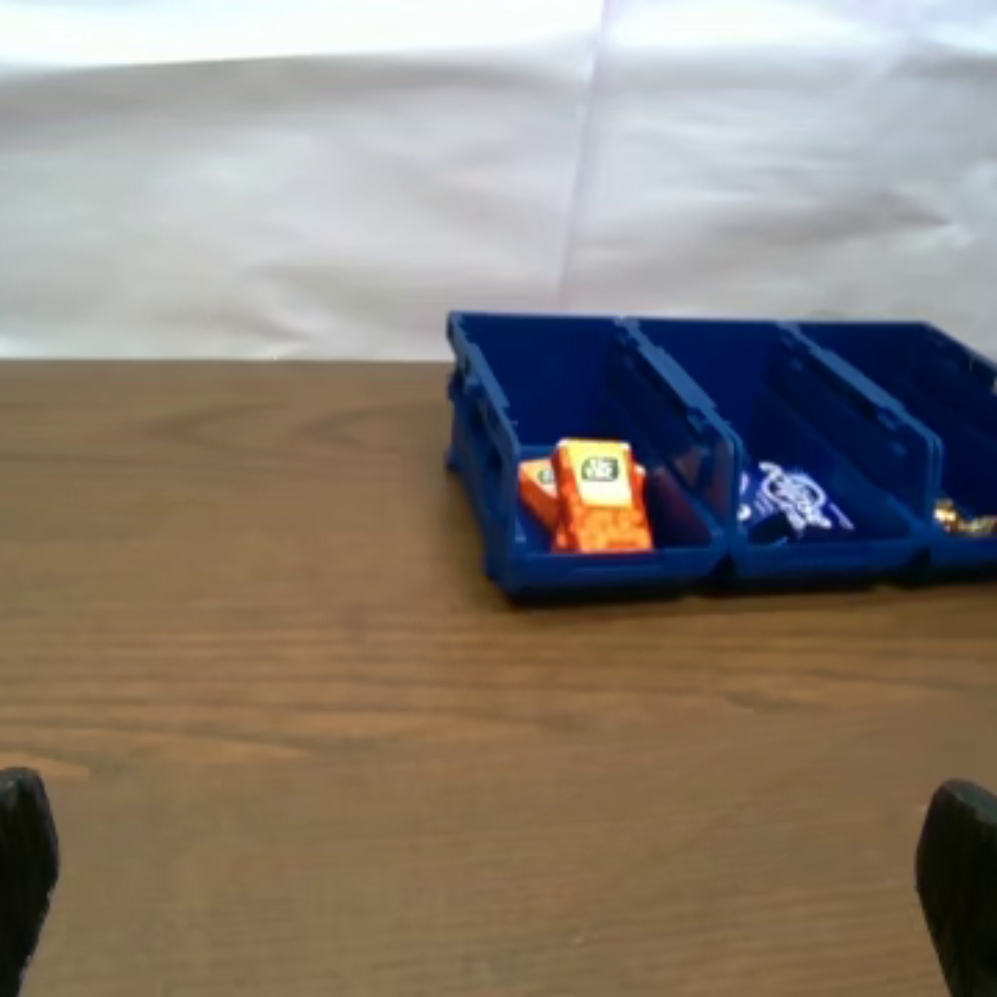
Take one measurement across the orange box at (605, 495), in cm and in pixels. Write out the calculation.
Actual size ≈ 3.9 cm
Edge pixels: (560, 498), (643, 493)
Apparent size = √((643 - 560)² + (498 - 493)²) = 83 px
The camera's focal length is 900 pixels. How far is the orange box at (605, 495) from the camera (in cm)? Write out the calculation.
Depth = focal length × actual size / apparent size = 900 × 3.9 / 83 = 42.3 cm
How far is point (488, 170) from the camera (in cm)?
56.7
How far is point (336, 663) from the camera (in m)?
0.36
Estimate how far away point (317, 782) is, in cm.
31.2
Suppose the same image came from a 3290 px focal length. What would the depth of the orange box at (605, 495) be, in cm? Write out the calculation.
Depth = focal length × actual size / apparent size = 3290 × 3.9 / 83 = 154.6 cm
